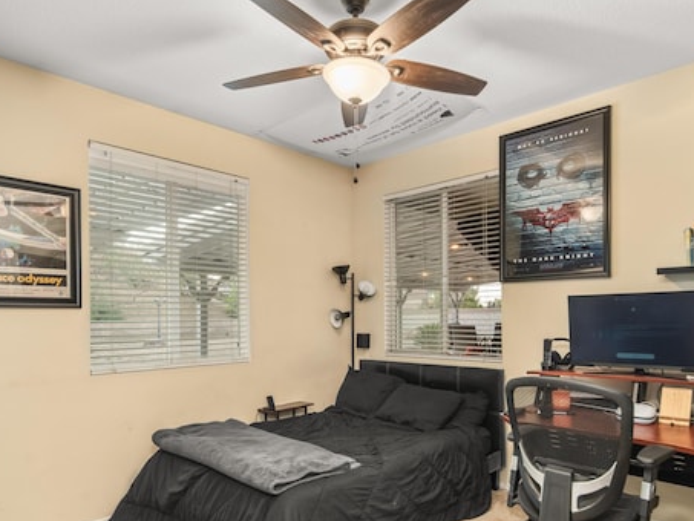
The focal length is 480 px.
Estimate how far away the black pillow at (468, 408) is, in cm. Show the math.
Edges: (449, 425), (485, 394)
Real size ≈ 34.0 cm
Size in pixels = √((485 − 449)² + (425 − 394)²) = 48 px
Distance from the camera = focal length × real size ÷ size in pixels = 480 × 34.0 ÷ 48 = 340.0 cm
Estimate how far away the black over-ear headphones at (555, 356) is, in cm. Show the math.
Edges: (557, 337), (557, 369)
Real size ≈ 20.6 cm
Size in pixels = 369 − 337 = 32 px
Distance from the camera = focal length × real size ÷ size in pixels = 480 × 20.6 ÷ 32 = 309.0 cm
